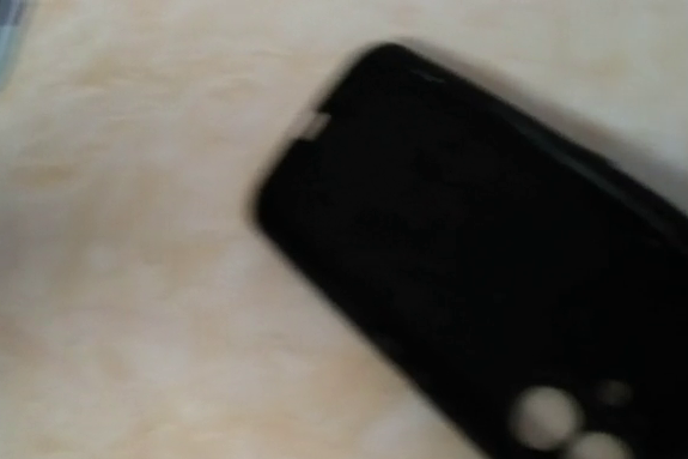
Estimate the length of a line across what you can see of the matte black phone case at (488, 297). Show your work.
Physical size ≈ 8.0 cm
Opposite edges: (411, 380), (612, 166)
Apparent size = √((612 - 411)² + (380 - 166)²) = 294 px
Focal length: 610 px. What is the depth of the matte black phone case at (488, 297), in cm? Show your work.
Distance from the camera = focal length × physical size / apparent size = 610 × 8.0 / 294 = 16.6 cm
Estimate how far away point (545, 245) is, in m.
0.16
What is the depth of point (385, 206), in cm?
18.4
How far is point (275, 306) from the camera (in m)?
0.20
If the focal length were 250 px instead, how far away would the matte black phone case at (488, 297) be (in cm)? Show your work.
Distance from the camera = focal length × physical size / apparent size = 250 × 8.0 / 294 = 6.8 cm
